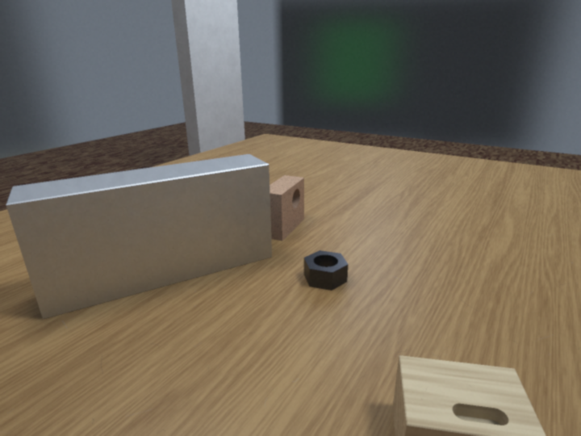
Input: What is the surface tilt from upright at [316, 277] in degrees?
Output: about 0 deg
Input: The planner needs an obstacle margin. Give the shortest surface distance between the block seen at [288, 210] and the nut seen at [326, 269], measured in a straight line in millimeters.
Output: about 74 mm
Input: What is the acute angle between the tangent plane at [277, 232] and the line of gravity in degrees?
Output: about 0 deg
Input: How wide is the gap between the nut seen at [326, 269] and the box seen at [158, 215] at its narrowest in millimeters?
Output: about 50 mm
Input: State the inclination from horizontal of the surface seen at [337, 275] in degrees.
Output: about 89 deg
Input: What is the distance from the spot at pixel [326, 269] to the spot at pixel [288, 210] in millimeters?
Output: about 124 mm
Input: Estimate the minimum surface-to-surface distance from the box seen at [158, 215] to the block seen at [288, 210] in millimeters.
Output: about 12 mm
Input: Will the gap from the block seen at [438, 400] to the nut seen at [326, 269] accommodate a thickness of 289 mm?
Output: nope
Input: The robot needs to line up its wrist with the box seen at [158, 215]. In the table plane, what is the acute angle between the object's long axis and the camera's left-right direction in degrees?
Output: about 29 deg
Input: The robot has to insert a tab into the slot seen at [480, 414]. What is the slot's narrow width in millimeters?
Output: about 10 mm
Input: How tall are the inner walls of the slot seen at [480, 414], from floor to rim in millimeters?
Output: about 9 mm
